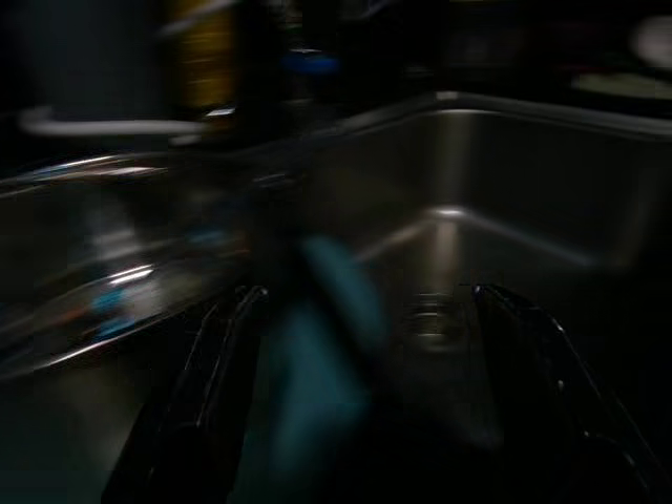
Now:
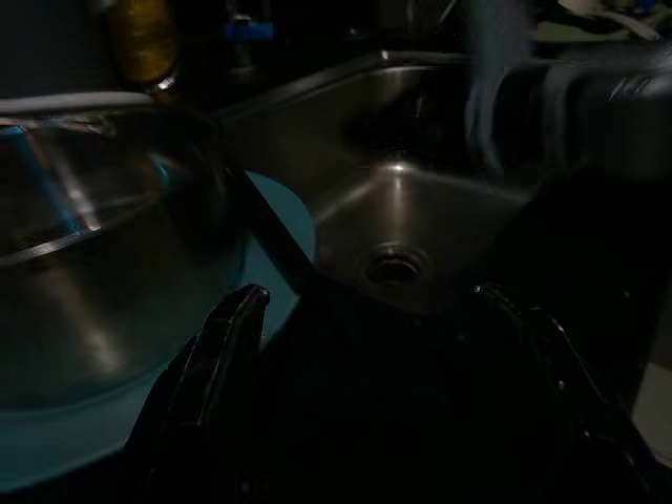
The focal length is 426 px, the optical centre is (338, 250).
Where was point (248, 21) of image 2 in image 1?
[312, 54]
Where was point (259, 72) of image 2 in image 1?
[318, 105]
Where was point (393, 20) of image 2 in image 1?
[457, 60]
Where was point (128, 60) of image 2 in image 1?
[190, 86]
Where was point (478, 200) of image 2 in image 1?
[533, 254]
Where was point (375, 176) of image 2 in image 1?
[424, 218]
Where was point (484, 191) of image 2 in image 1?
[541, 245]
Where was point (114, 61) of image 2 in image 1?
[177, 86]
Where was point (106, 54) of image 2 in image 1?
[169, 80]
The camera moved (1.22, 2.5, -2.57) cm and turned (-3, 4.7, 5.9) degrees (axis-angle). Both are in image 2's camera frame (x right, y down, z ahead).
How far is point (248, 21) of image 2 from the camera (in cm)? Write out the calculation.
Same point in image 1: (312, 54)
Lens distortion: small
Corrected for the turn = (312, 54) rotated by (3, -4.7, -5.9) degrees = (254, 30)
Disparity in y = 30 - 21 = 9 px, too small to triangulate
Depth ≈ 52.5 cm
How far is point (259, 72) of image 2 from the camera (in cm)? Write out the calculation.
Same point in image 1: (318, 105)
Lens distortion: small
Corrected for the turn = (318, 105) rotated by (3, -4.7, -5.9) degrees = (266, 83)
Disparity in y = 83 - 72 = 11 px
Pixels from centre = 83 - 250 = -167 px
Depth = (focal length * move down - pixels from centre * move ahead) / disparity = (426 * 2.5 - (-167) * (-2.57)) / 11 = (1065 - 429.19) / 11 = 635.81 / 11 = 57.8 cm
